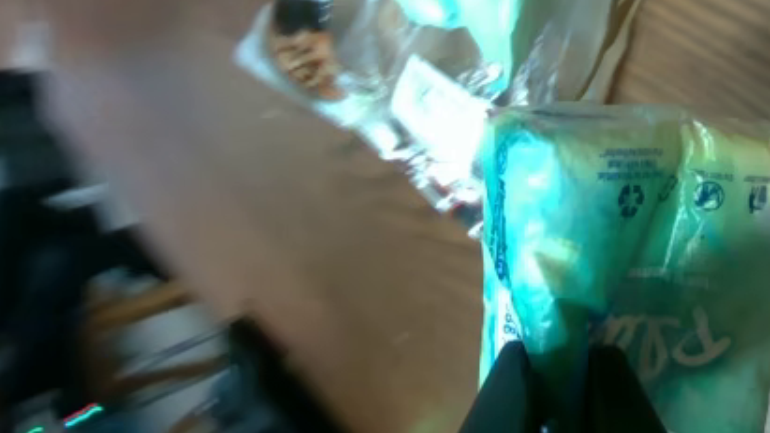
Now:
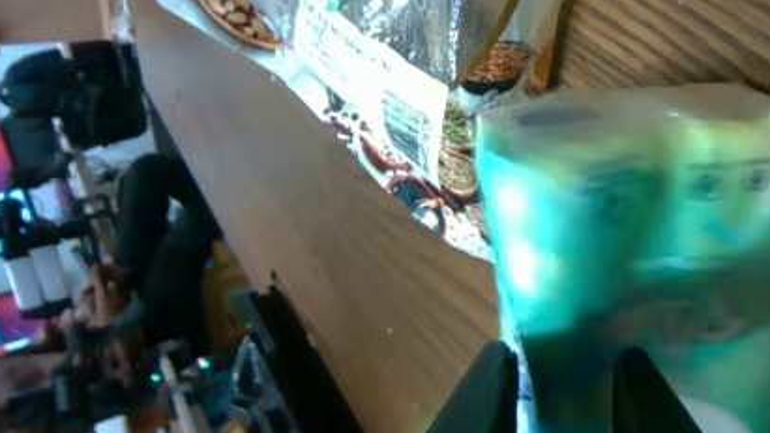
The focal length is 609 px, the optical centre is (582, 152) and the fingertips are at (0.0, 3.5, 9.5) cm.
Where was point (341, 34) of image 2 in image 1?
[446, 95]
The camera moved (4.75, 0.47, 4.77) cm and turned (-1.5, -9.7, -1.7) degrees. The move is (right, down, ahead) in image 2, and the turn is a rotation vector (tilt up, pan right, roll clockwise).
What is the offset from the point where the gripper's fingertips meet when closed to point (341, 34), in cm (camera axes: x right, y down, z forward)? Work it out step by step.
Match in image 1: (446, 95)
Lens distortion: small
Corrected for the turn = (446, 95) rotated by (1.5, 9.7, 1.7) degrees = (553, 78)
Parallax in x = 553 - 341 = 212 px
Pixels from centre = 553 - 582 = -29 px
Depth = (focal length * move right - pixels from centre * move ahead) / parallax = (609 * 4.75 - (-29) * 4.77) / 212 = (2892.75 - (-138.33)) / 212 = 3031.08 / 212 = 14.3 cm
Right of the camera = (x - centre x) * depth / focal length = (341 - 582) * 14.3 / 609 = -5.7 cm
Down from the camera = (y - centre y) * depth / focal length = (34 - 152) * 14.3 / 609 = -2.8 cm
Offset = (right, down, depth) - fingertips = (-5.7, -2.8, 14.3) - (0.0, 3.5, 9.5) = (-5.7, -6.3, 4.8) cm
Between the fingers? no
